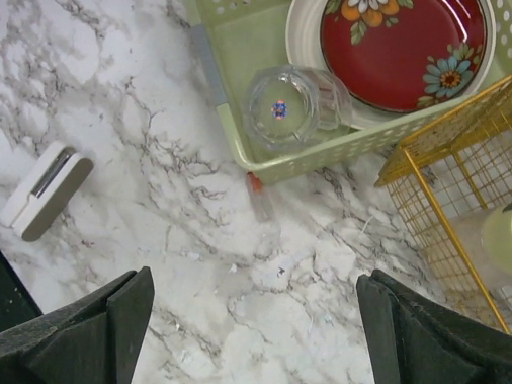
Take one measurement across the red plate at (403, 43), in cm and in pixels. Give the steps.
True size ~ 15.5 cm
Edge pixels: (322, 47), (484, 47)
Size in the image = 484 - 322 = 162 px
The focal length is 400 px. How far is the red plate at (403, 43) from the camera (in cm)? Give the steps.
Depth = focal length * true size / size in the image = 400 * 15.5 / 162 = 38.3 cm
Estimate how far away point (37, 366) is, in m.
0.075
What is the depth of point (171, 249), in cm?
39.6
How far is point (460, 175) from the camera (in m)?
0.386
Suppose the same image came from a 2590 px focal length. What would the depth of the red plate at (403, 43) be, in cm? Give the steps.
Depth = focal length * true size / size in the image = 2590 * 15.5 / 162 = 247.8 cm
